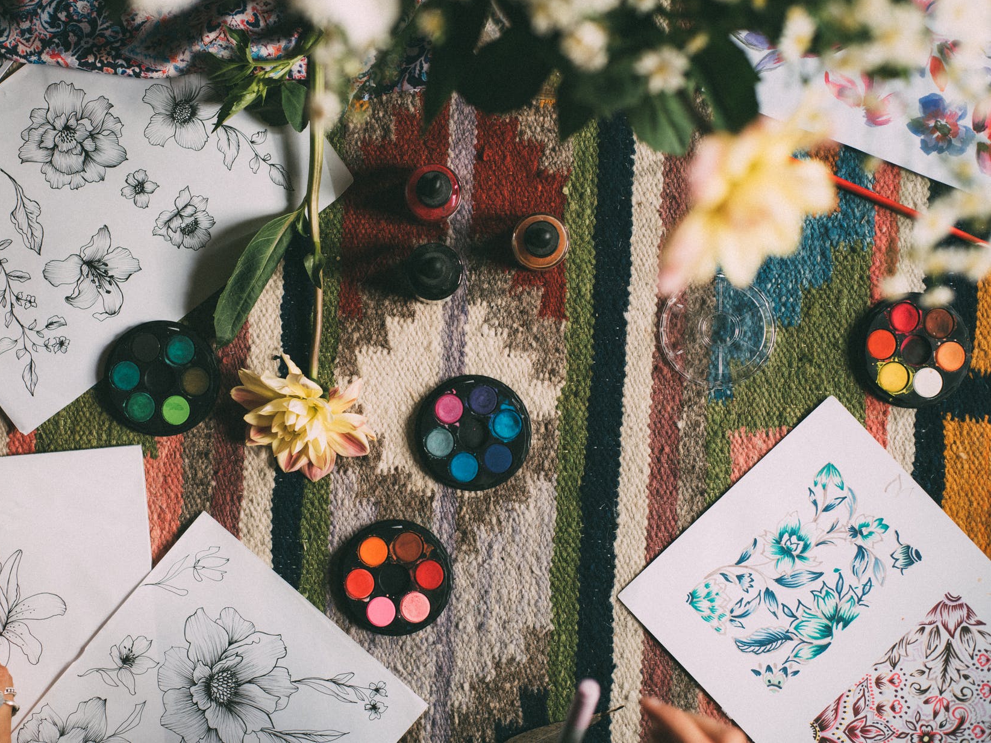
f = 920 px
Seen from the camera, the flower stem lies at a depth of 60 cm.
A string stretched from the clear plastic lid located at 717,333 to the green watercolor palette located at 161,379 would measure 39 cm.
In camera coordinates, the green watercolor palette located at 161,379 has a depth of 63 cm.
